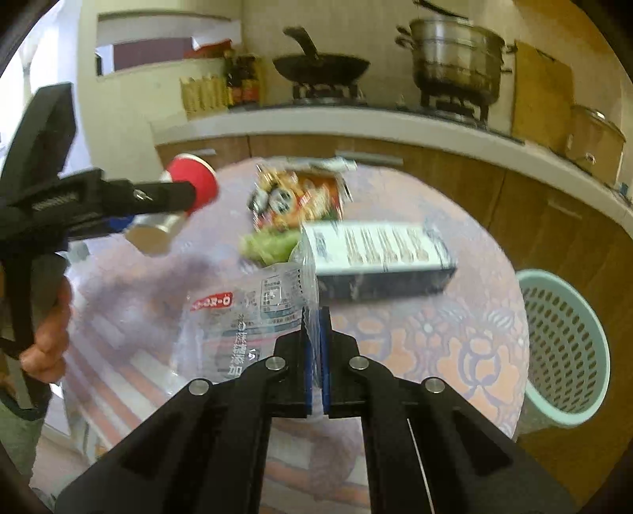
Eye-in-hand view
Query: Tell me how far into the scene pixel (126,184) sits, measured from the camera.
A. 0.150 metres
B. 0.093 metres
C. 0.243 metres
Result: B.
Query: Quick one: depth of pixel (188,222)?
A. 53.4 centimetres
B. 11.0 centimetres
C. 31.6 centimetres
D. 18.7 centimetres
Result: C.
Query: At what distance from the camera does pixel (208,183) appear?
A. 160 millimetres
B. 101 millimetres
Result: A.
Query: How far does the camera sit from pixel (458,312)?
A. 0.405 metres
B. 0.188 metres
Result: B.
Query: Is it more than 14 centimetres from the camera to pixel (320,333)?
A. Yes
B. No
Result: B.
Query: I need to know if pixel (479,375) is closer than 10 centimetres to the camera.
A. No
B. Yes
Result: A.
